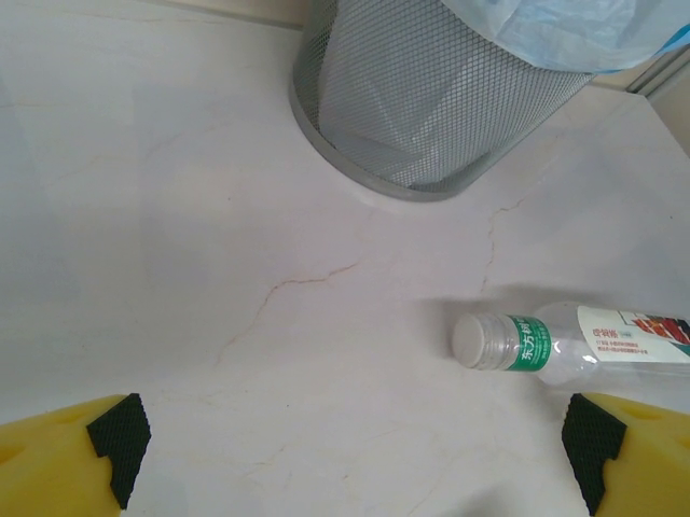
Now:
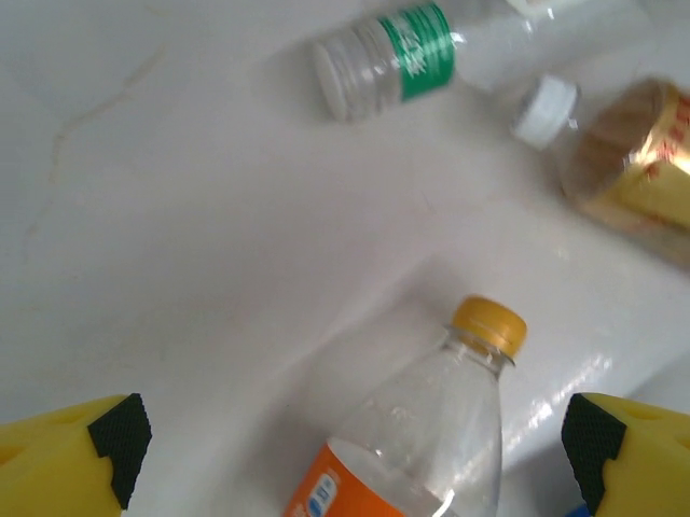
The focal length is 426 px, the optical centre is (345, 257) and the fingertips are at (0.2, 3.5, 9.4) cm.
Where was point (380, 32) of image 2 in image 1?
[511, 325]
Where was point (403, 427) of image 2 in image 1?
out of view
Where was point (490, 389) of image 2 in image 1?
out of view
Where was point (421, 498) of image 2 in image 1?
out of view
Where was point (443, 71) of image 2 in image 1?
[539, 363]
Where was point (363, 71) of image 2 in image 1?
[499, 344]
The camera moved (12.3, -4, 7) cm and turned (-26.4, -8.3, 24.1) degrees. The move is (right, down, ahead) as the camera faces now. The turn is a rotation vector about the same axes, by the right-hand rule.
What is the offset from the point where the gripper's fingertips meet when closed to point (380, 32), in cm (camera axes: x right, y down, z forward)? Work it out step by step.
Match in image 1: (511, 325)
Lens distortion: small
With the camera's turn undone = (511, 325) rotated by (26.4, 8.3, -24.1) degrees = (573, 25)
Parallax in x = 573 - 380 = 193 px
Pixels from centre = 573 - 345 = 228 px
Depth = (focal length × move right - pixels from centre × move ahead) / parallax = (426 × 12.3 - 228 × 7) / 193 = (5239.8 - 1596) / 193 = 3643.8 / 193 = 18.9 cm
Right of the camera = (x - centre x) × depth / focal length = (380 - 345) × 18.9 / 426 = 1.6 cm
Down from the camera = (y - centre y) × depth / focal length = (32 - 257) × 18.9 / 426 = -10.0 cm
From the fingertips = (right, down, depth) - fingertips = (1.6, -10.0, 18.9) - (0.2, 3.5, 9.4) = (1.4, -13.5, 9.5) cm
Is that point where the fingertips would close? no
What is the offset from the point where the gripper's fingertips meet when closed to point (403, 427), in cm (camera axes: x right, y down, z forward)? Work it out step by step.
Match in image 1: out of view, so can't triangulate
Estimated depth ≈ 16.5 cm
Right of the camera = (x - centre x) × depth / focal length = (403 - 345) × 16.5 / 426 = 2.2 cm
Down from the camera = (y - centre y) × depth / focal length = (427 - 257) × 16.5 / 426 = 6.6 cm
From the fingertips = (right, down, depth) - fingertips = (2.2, 6.6, 16.5) - (0.2, 3.5, 9.4) = (2.0, 3.1, 7.1) cm
Is that point where the fingertips would close? no
